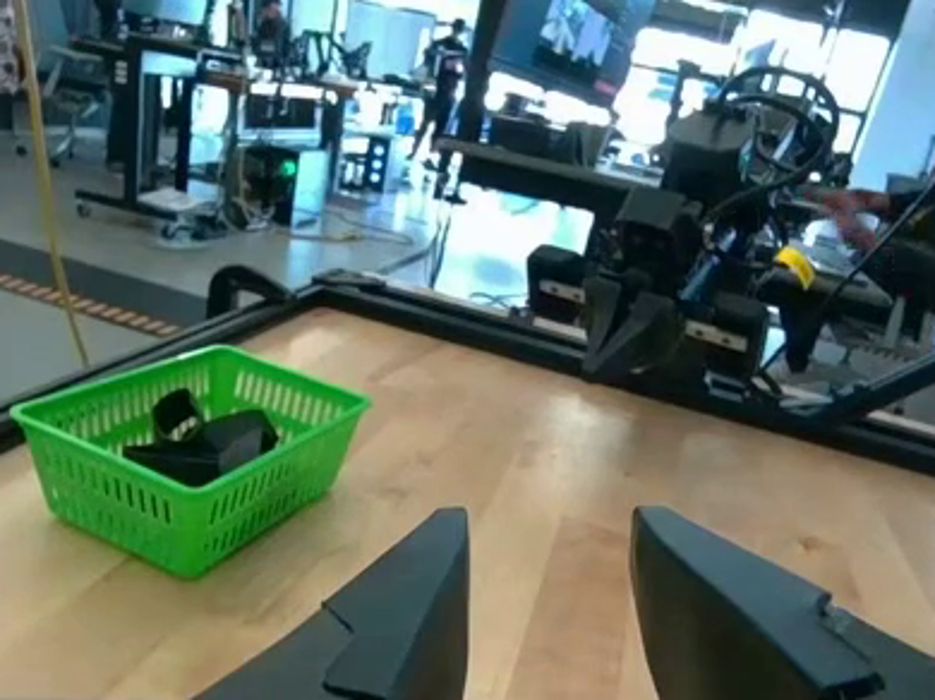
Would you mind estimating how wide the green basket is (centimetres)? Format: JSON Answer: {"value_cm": 16.8}
